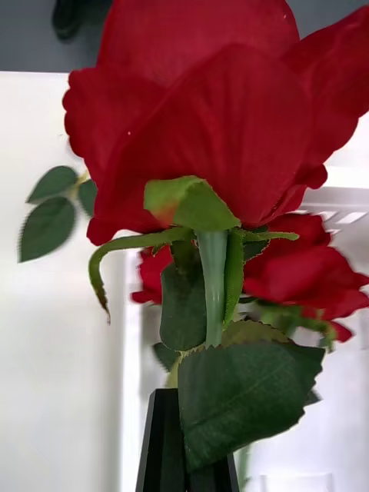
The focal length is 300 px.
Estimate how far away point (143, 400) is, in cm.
25.9
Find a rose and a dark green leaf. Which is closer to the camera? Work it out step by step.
Rose: pixel (309, 272), depth ≈ 21.5 cm
Dark green leaf: pixel (50, 224), depth ≈ 30.2 cm
Comparison: 21.5 < 30.2
Closer to the camera: rose
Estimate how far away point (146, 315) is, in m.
0.280
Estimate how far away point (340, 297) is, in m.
0.223
